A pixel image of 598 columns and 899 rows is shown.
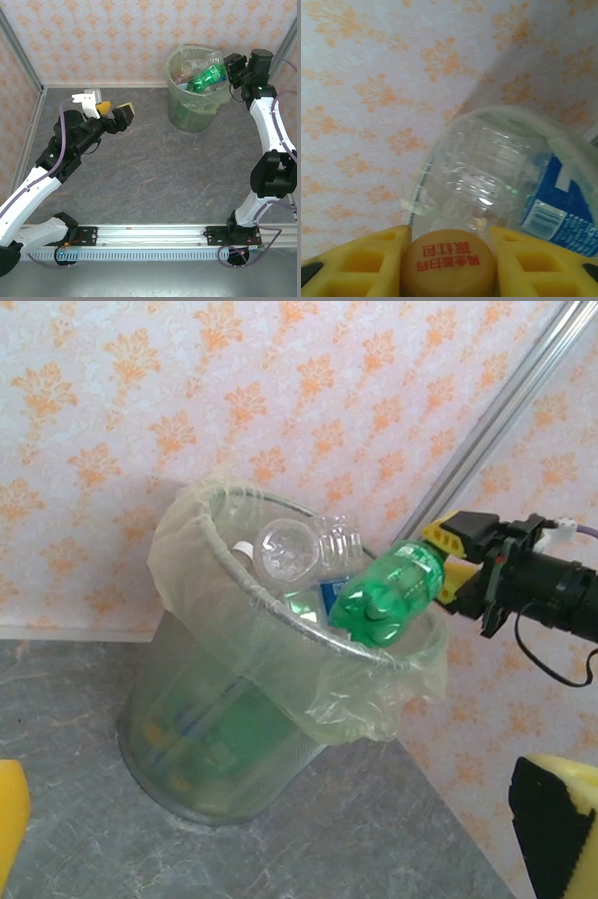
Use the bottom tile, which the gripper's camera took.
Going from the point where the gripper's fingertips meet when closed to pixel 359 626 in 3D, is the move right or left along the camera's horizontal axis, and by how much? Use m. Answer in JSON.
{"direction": "right", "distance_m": 0.054}

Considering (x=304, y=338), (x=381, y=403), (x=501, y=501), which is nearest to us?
(x=304, y=338)

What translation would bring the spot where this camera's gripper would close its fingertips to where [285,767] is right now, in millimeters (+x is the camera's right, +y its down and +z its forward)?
(-7, 128, 382)

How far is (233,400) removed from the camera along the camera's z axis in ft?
1.855

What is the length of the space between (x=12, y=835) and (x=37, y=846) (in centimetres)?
39.9

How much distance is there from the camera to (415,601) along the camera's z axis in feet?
1.334

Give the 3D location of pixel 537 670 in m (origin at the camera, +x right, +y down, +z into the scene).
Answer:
(0.350, 0.104, 0.746)

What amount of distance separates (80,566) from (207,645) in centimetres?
29.2

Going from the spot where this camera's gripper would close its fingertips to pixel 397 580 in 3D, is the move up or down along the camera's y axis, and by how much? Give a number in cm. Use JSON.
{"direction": "up", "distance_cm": 5.0}

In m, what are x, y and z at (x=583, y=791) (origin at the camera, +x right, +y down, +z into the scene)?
(0.043, 0.029, 0.077)

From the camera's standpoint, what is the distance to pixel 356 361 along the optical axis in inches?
24.30

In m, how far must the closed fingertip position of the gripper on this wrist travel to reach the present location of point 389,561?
0.339

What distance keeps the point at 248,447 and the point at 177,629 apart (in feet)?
0.935

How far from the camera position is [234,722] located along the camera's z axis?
0.425m

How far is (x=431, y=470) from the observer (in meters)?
0.834

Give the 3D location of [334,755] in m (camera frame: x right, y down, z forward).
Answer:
(0.050, 0.224, 0.711)

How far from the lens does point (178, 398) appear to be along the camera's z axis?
52.9cm

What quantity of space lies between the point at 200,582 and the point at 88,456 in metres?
0.243

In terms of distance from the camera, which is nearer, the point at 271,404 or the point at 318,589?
the point at 318,589

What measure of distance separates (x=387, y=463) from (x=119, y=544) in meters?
0.420

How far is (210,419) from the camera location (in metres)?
0.566

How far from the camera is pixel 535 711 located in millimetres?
745

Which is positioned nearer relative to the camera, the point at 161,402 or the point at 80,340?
the point at 80,340

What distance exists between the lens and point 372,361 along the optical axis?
24.83 inches

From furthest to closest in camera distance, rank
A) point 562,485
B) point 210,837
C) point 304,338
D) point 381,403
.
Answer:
point 562,485 → point 381,403 → point 304,338 → point 210,837

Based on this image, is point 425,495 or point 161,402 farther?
point 425,495

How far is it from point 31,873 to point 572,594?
0.497 m
